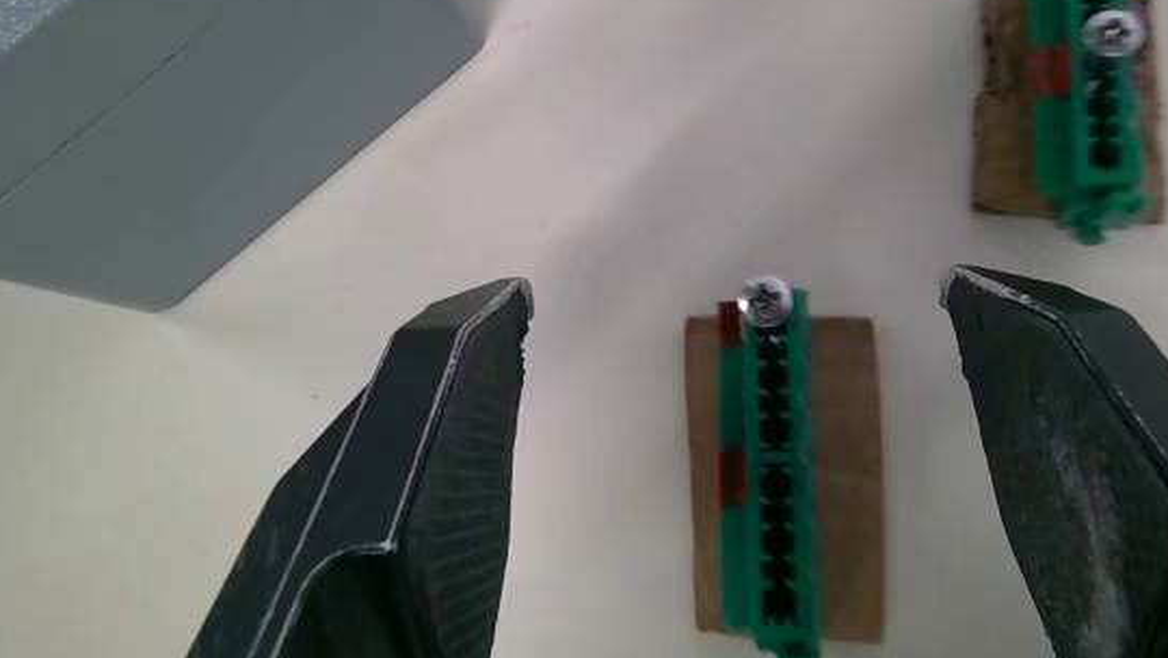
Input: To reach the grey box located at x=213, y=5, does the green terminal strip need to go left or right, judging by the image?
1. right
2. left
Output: 2
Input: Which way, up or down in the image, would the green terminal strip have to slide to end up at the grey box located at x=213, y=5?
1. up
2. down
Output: 1
